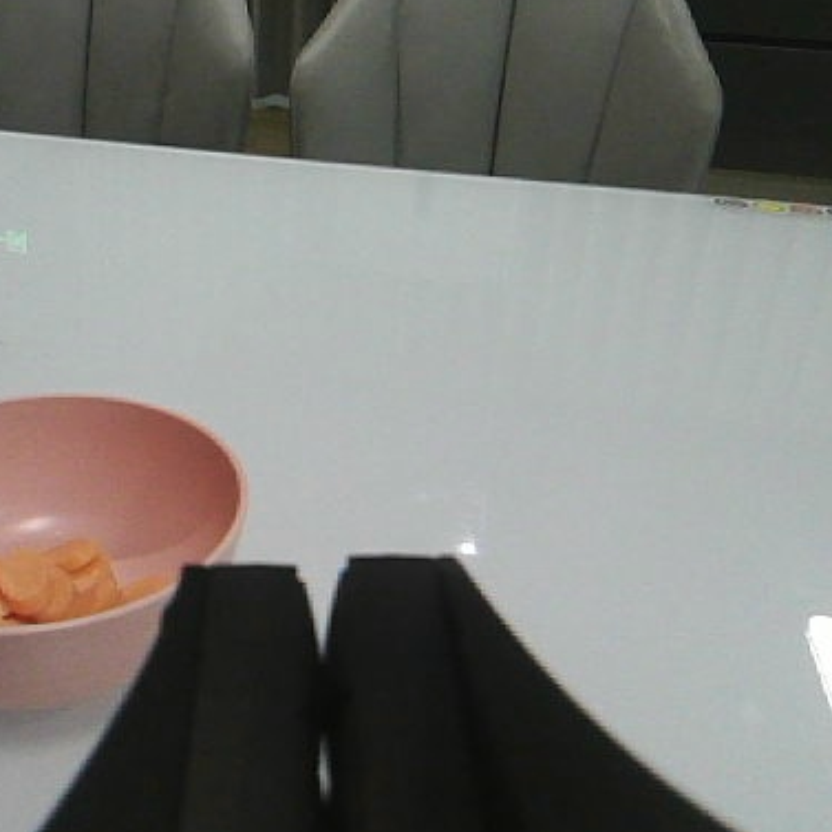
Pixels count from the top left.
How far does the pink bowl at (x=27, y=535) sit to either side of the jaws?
left by 0.106 m
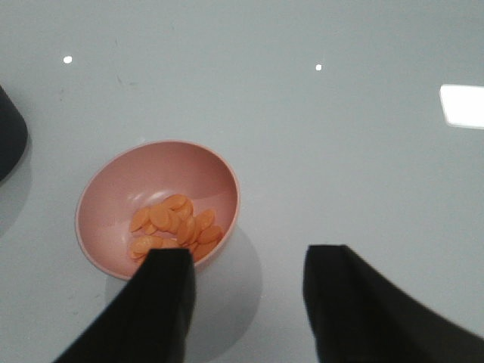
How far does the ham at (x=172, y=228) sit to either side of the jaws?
left by 0.065 m
